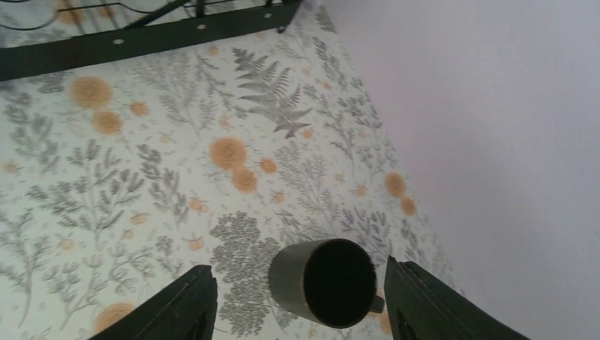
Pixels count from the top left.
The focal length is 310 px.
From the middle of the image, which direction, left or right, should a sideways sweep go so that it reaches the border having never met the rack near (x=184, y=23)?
right
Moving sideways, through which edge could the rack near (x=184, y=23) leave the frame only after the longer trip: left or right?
right
